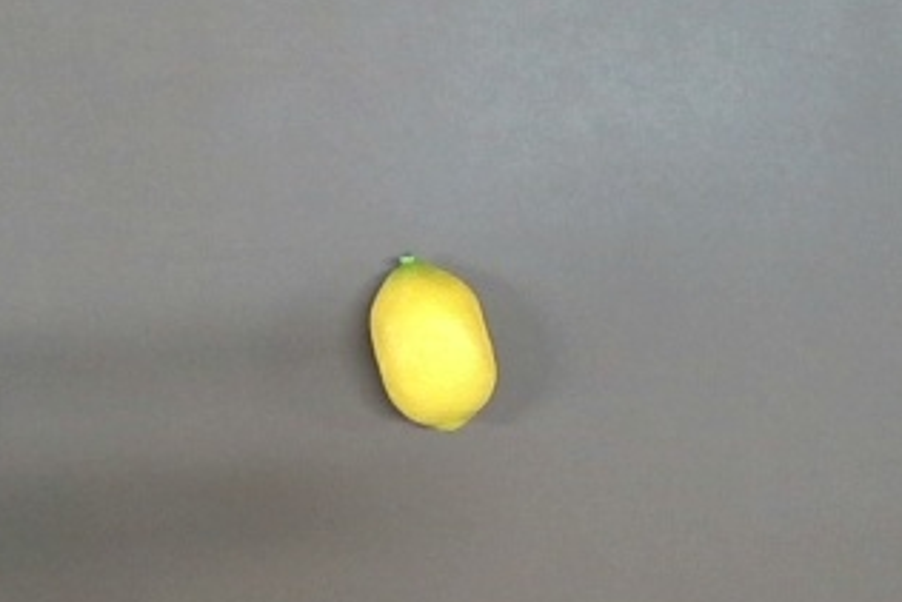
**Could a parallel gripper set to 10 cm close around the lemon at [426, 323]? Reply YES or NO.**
YES

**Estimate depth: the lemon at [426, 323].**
about 54.4 cm

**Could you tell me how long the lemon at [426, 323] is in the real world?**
about 9.0 cm

